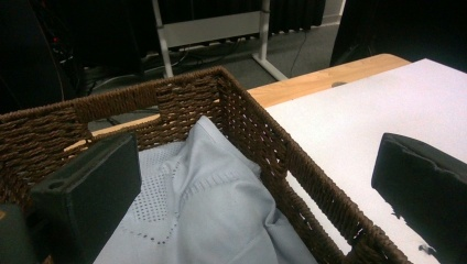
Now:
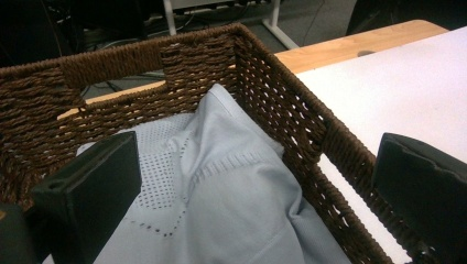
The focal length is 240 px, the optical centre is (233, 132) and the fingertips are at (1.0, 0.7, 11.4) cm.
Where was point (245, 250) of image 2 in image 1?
[226, 253]
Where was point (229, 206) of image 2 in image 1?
[213, 216]
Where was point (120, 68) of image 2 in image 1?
[122, 106]
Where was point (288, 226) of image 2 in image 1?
[263, 232]
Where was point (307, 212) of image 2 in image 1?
[281, 221]
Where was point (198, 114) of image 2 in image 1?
[188, 142]
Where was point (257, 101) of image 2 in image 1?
[238, 130]
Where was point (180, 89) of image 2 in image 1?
[172, 121]
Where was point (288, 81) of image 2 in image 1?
[257, 113]
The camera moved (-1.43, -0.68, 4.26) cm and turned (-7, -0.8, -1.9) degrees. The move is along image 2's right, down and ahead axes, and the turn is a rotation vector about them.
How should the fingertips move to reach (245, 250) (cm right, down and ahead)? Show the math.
Same point in image 1: (226, 253)
Lens distortion: small
Without the rotation = (226, 253) rotated by (7, 0.8, 1.9) degrees = (226, 218)
Parallax in y = 218 − 250 = -32 px
Pixels from centre = 218 − 132 = 86 px
Depth = (focal length × move down − pixels from centre × move ahead) / parallax = (240 × (-0.68) − 86 × 4.26) / (-32) = (-163.2 − 366.36) / (-32) = -529.56 / (-32) = 16.5 cm
Right of the camera = (x − centre x) × depth / focal length = (245 − 233) × 16.5 / 240 = 0.8 cm
Down from the camera = (y − centre y) × depth / focal length = (250 − 132) × 16.5 / 240 = 8.1 cm
Offset = (right, down, depth) − fingertips = (0.8, 8.1, 16.5) − (1.0, 0.7, 11.4) = (-0.2, 7.4, 5.1) cm
If I closed now, would that point be between the fingertips? no
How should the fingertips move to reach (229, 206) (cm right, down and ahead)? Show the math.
Same point in image 1: (213, 216)
Lens distortion: small
Without the rotation = (213, 216) rotated by (7, 0.8, 1.9) degrees = (215, 184)
Parallax in y = 184 − 206 = -22 px
Pixels from centre = 184 − 132 = 52 px
Depth = (focal length × move down − pixels from centre × move ahead) / parallax = (240 × (-0.68) − 52 × 4.26) / (-22) = (-163.2 − 221.52) / (-22) = -384.72 / (-22) = 17.5 cm
Right of the camera = (x − centre x) × depth / focal length = (229 − 233) × 17.5 / 240 = -0.3 cm
Down from the camera = (y − centre y) × depth / focal length = (206 − 132) × 17.5 / 240 = 5.4 cm
Offset = (right, down, depth) − fingertips = (-0.3, 5.4, 17.5) − (1.0, 0.7, 11.4) = (-1.3, 4.7, 6.1) cm
If I closed now, would that point be between the fingertips? no
